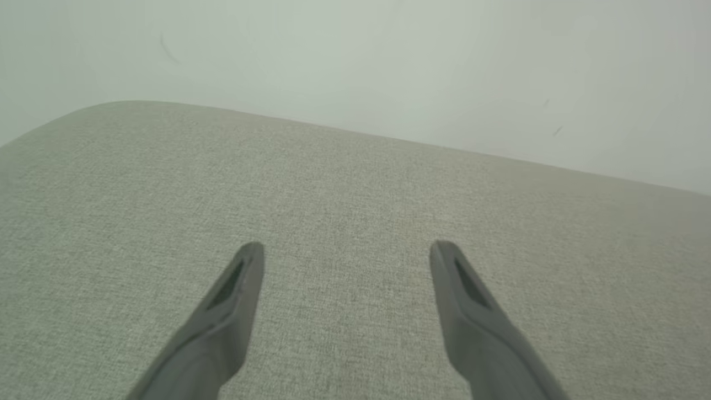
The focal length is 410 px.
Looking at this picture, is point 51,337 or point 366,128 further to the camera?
point 366,128

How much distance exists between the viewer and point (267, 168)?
1.127 ft

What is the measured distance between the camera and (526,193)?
0.378 meters

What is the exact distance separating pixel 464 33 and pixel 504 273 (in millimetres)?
415

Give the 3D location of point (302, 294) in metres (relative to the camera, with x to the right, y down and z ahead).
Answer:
(-0.030, 0.053, 0.227)

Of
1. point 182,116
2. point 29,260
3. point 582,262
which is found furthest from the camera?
point 182,116

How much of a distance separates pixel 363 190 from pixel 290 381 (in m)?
0.180

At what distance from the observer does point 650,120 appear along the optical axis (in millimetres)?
616

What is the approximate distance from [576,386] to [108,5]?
27.27 inches

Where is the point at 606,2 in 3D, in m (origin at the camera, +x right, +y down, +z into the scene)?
(0.324, -0.255, 0.553)

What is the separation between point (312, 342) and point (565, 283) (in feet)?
0.573

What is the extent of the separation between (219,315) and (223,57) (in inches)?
23.24

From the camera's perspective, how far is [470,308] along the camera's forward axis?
0.082 meters

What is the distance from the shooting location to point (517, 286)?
0.843 feet

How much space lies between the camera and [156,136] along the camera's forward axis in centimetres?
38.4

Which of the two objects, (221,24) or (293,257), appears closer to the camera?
(293,257)

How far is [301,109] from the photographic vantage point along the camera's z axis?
63.2 cm

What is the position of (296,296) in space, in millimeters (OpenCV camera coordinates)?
(-33, 54, 225)

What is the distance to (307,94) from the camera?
2.038 ft

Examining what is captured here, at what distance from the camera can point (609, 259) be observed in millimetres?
301

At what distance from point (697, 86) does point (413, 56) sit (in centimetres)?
40.5

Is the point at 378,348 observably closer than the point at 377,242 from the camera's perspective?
Yes

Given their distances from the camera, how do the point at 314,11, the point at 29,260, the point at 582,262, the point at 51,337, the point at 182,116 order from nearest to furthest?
1. the point at 51,337
2. the point at 29,260
3. the point at 582,262
4. the point at 182,116
5. the point at 314,11
